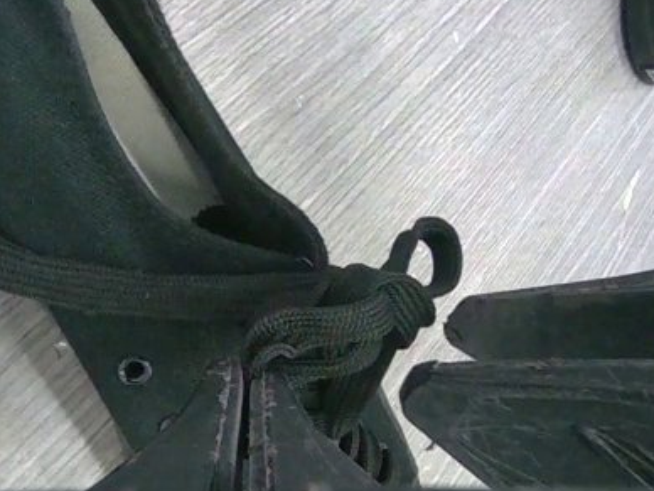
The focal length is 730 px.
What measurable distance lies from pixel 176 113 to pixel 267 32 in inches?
3.23

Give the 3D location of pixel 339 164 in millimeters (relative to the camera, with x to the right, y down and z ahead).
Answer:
(4, -29, 271)

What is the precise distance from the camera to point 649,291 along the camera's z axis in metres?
0.17

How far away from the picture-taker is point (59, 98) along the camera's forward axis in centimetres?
13.9

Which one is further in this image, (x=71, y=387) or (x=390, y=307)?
(x=71, y=387)

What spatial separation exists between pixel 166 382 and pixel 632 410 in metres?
0.10

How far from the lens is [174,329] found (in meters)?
0.17

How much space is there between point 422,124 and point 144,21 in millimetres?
162

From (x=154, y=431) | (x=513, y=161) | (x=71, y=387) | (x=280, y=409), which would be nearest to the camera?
(x=280, y=409)

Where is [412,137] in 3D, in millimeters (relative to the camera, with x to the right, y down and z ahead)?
(33, -42, 298)

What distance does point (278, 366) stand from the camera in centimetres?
13.9

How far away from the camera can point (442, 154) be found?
31.1 cm

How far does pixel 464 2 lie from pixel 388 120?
72mm

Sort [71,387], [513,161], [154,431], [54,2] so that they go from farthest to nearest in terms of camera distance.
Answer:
[513,161], [71,387], [154,431], [54,2]

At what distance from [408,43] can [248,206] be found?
0.15 m

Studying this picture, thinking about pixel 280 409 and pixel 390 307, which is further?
pixel 390 307

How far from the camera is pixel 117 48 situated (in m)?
0.17

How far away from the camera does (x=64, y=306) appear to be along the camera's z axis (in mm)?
156

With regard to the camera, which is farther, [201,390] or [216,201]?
[216,201]

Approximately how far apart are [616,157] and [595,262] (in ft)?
0.20

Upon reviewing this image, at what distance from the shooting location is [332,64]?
0.881 feet

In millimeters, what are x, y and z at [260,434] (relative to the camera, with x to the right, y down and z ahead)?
(-9, 26, 99)

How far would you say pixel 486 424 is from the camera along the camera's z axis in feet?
0.50
